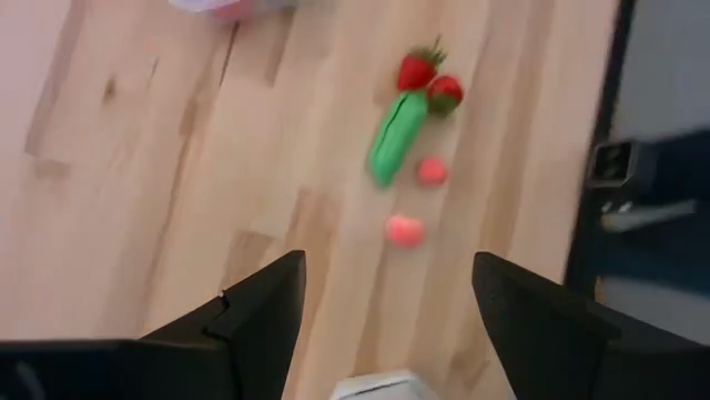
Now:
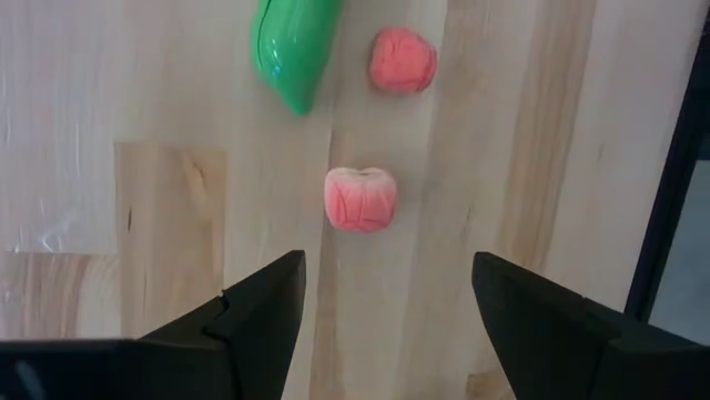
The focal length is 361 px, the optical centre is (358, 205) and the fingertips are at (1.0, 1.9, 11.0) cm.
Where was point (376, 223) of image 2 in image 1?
[412, 242]
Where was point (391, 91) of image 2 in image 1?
[425, 185]
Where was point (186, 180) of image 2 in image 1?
[325, 211]
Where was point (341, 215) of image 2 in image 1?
[395, 236]
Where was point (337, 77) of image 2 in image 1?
[401, 174]
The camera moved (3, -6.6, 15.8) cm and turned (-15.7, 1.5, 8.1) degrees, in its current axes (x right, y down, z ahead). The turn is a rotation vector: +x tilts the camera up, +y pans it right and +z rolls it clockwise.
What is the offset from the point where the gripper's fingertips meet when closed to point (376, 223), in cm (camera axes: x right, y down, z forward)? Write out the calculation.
Match in image 1: (412, 242)
Lens distortion: small
Without the rotation = (412, 242) rotated by (15.7, -1.5, -8.1) degrees = (401, 135)
Shift in y = 135 - 223 = -88 px
Pixels from centre = 135 - 205 = -70 px
Depth = (focal length · move down - pixels from centre · move ahead) / shift = (361 · (-6.6) - (-70) · 15.8) / (-88) = (-2382.6 - (-1106)) / (-88) = -1276.6 / (-88) = 14.5 cm
Right of the camera = (x - centre x) · depth / focal length = (376 - 358) · 14.5 / 361 = 0.7 cm
Down from the camera = (y - centre y) · depth / focal length = (223 - 205) · 14.5 / 361 = 0.7 cm
Offset = (right, down, depth) - fingertips = (0.7, 0.7, 14.5) - (1.0, 1.9, 11.0) = (-0.3, -1.2, 3.5) cm
Between the fingers? no
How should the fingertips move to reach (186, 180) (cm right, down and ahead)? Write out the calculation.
Match in image 1: (325, 211)
Lens distortion: small
Without the rotation = (325, 211) rotated by (15.7, -1.5, -8.1) degrees = (308, 116)
Shift in x = 308 - 186 = 122 px
Pixels from centre = 308 - 358 = -50 px
Depth = (focal length · move right - pixels from centre · move ahead) / shift = (361 · 3 - (-50) · 15.8) / 122 = (1083 - (-790)) / 122 = 1873 / 122 = 15.4 cm
Right of the camera = (x - centre x) · depth / focal length = (186 - 358) · 15.4 / 361 = -7.3 cm
Down from the camera = (y - centre y) · depth / focal length = (180 - 205) · 15.4 / 361 = -1.1 cm
Offset = (right, down, depth) - fingertips = (-7.3, -1.1, 15.4) - (1.0, 1.9, 11.0) = (-8.3, -3.0, 4.4) cm
Between the fingers? no
